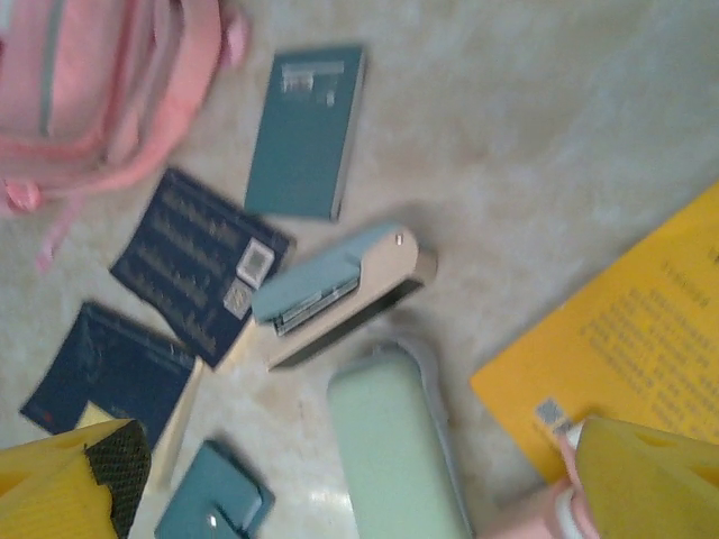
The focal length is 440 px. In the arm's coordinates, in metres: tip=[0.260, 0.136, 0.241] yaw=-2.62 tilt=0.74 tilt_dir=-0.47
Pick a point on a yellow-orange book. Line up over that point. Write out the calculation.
Yellow-orange book: at (627, 353)
Where the gripper would land: (515, 367)
Gap right in the image ≈ 0.064 m
Gap up in the image ≈ 0.009 m
Image right, in the arm's axes = (cos(yaw), sin(yaw)) = (cos(-2.62), sin(-2.62)) = (-0.867, -0.498)
Image up, in the arm's axes = (-sin(yaw), cos(yaw)) = (0.498, -0.867)
Move = gap right × image right + gap up × image up = 0.064 × (-0.867, -0.498) + 0.009 × (0.498, -0.867) = (-0.051, -0.040) m
Goal = tip + move = (0.260, 0.136) + (-0.051, -0.040) = (0.209, 0.096) m
Length of the move = √((-0.051)² + (-0.040)²) = 0.065 m
Lined up before moving (within 0.02 m)? 0.065 ≥ 0.02, so no
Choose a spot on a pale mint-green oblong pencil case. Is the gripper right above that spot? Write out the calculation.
Pale mint-green oblong pencil case: at (385, 403)
Where the gripper would land: (515, 367)
Gap right in the image ≈ -0.076 m
Gap up in the image ≈ -0.022 m
Image right, in the arm's axes = (cos(yaw), sin(yaw)) = (cos(-2.62), sin(-2.62)) = (-0.867, -0.498)
Image up, in the arm's axes = (-sin(yaw), cos(yaw)) = (0.498, -0.867)
Move = gap right × image right + gap up × image up = -0.076 × (-0.867, -0.498) + (-0.022) × (0.498, -0.867) = (0.055, 0.057) m
Goal = tip + move = (0.260, 0.136) + (0.055, 0.057) = (0.315, 0.193) m
Length of the move = √(0.055² + 0.057²) = 0.079 m
Lined up (within 0.02 m)? 0.079 ≥ 0.02, so no
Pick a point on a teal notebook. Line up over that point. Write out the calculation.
Teal notebook: at (298, 173)
Where the gripper would land: (515, 367)
Gap right in the image ≈ -0.168 m
Gap up in the image ≈ 0.160 m
Image right, in the arm's axes = (cos(yaw), sin(yaw)) = (cos(-2.62), sin(-2.62)) = (-0.867, -0.498)
Image up, in the arm's axes = (-sin(yaw), cos(yaw)) = (0.498, -0.867)
Move = gap right × image right + gap up × image up = -0.168 × (-0.867, -0.498) + 0.160 × (0.498, -0.867) = (0.225, -0.055) m
Goal = tip + move = (0.260, 0.136) + (0.225, -0.055) = (0.485, 0.081) m
Length of the move = √(0.225² + (-0.055)²) = 0.232 m
Lined up before moving (within 0.02 m)? 0.232 ≥ 0.02, so no
